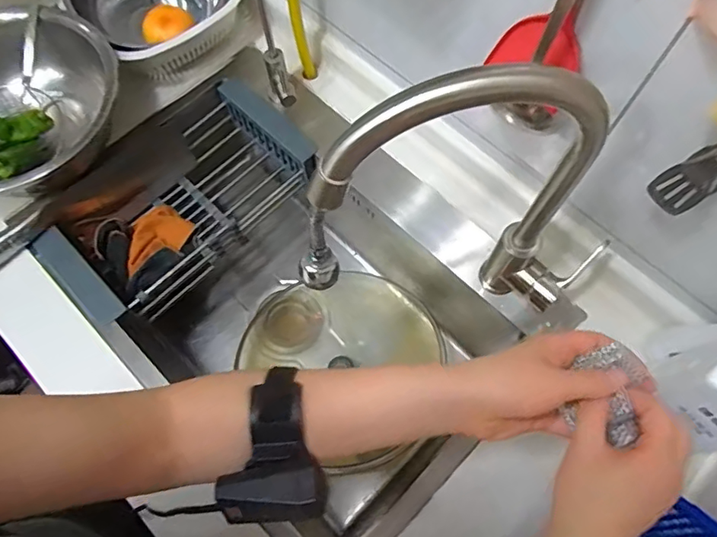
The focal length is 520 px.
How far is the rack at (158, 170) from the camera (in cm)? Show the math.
Edge pixels: (79, 284), (274, 109)
Actual span: about 38.5 cm
Apparent span = sqrt((274 - 79)^2 + (284 - 109)^2) = 262 px
Distance = focal length * actual span / apparent span = 520 * 38.5 / 262 = 76.4 cm
